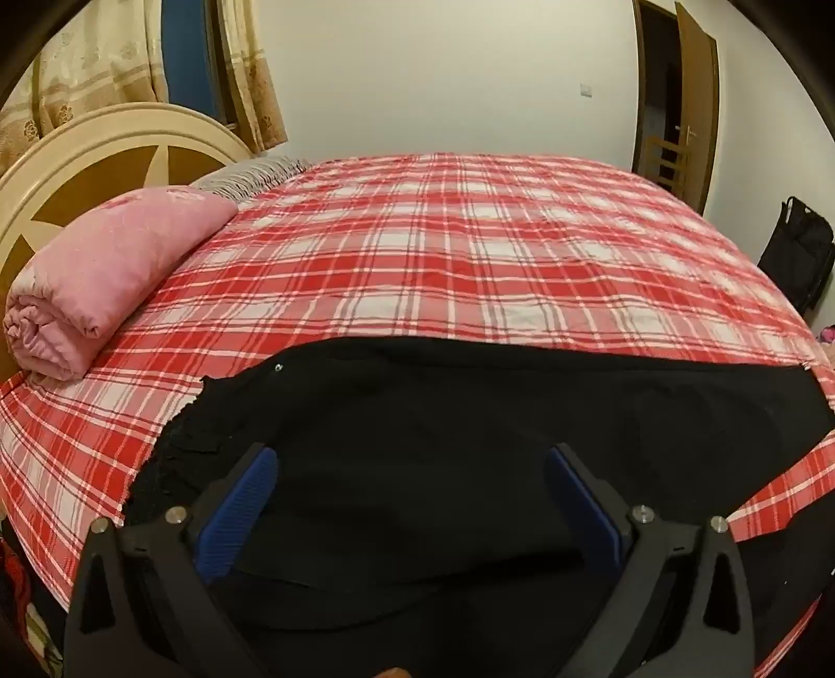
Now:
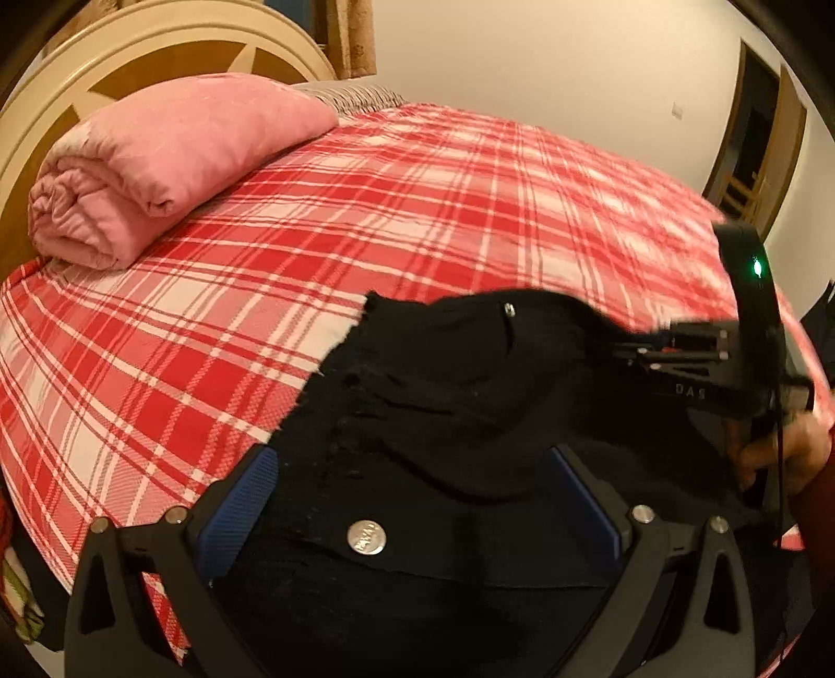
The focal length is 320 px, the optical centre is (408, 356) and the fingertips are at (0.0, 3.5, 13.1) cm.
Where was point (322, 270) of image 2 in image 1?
[188, 363]
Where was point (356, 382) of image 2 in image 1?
[171, 440]
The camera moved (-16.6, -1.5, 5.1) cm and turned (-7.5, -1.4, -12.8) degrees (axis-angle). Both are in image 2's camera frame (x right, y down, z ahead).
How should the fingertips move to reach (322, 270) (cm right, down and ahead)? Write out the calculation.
In image 1: (188, 363)
Lens distortion: too large to triangulate
Estimated depth ~ 26.1 cm
Right of the camera ~ -7.3 cm
Down from the camera ~ -7.3 cm
Offset = (right, down, depth) - fingertips = (-7.3, -7.3, 26.1) - (0.0, 3.5, 13.1) = (-7.3, -10.8, 13.0) cm
Would the fingertips close on that exact spot? no
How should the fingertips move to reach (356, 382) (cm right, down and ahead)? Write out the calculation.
In image 1: (171, 440)
Lens distortion: too large to triangulate
Estimated depth ~ 15.5 cm
Right of the camera = (x - centre x) * depth / focal length = (356 - 408) * 15.5 / 320 = -2.5 cm
Down from the camera = (y - centre y) * depth / focal length = (382 - 356) * 15.5 / 320 = 1.3 cm
Offset = (right, down, depth) - fingertips = (-2.5, 1.3, 15.5) - (0.0, 3.5, 13.1) = (-2.5, -2.2, 2.4) cm
Would the fingertips close on that exact spot? no
